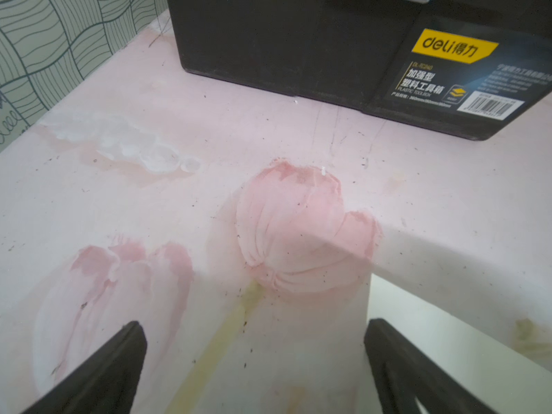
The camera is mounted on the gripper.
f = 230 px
Does point (80, 305) lie beyond 20 centimetres of the camera?
=> nope
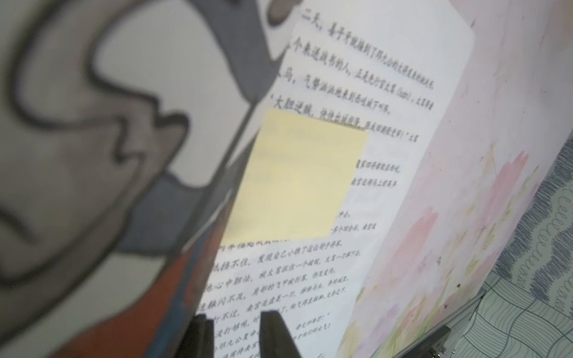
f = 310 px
Does point (495, 220) lie beyond 84 centimetres of the camera?
=> nope
